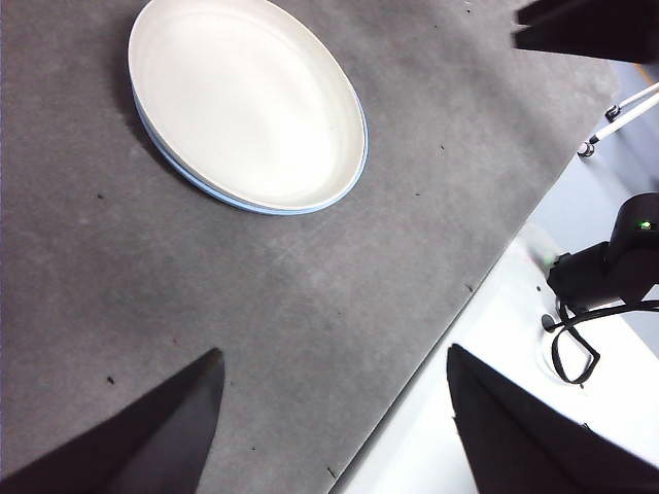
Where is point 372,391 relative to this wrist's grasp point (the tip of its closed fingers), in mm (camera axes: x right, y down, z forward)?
(26, 83, 243)

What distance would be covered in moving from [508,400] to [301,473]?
0.27 metres

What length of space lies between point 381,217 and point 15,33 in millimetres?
315

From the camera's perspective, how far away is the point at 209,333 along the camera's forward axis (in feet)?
1.05

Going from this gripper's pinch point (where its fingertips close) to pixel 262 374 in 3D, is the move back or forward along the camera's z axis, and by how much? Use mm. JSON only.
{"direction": "forward", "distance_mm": 206}

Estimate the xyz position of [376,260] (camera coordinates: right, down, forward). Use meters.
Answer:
(0.035, 0.012, 0.415)

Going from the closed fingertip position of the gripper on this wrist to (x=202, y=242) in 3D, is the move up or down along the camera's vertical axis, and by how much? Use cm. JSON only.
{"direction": "up", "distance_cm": 3.3}

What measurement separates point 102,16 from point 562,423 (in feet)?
1.38

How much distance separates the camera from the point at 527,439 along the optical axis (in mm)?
79

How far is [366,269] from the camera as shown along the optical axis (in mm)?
406

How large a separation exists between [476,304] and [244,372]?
0.24 m

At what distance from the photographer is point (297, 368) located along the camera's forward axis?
342mm

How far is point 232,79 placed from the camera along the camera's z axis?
1.325 ft

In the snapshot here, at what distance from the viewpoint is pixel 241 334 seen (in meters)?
0.33

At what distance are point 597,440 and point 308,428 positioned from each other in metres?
0.28

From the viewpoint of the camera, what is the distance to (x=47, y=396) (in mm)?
264

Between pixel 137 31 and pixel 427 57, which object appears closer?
pixel 137 31

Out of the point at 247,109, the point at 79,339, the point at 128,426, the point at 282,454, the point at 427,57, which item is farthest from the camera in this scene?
the point at 427,57

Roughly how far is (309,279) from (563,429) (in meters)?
0.30

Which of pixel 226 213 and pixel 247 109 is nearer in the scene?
pixel 226 213

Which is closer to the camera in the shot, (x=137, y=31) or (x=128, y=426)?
(x=128, y=426)

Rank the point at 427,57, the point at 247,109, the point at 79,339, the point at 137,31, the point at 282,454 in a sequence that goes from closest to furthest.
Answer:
the point at 79,339, the point at 282,454, the point at 137,31, the point at 247,109, the point at 427,57

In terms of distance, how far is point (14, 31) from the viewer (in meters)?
0.33

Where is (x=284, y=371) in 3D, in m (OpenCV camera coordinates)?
(-0.038, 0.089, 0.337)

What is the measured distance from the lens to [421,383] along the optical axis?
0.39 m

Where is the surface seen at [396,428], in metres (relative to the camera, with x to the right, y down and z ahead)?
(0.046, 0.141, 0.364)

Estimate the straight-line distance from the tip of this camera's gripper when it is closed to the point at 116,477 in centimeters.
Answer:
6.1
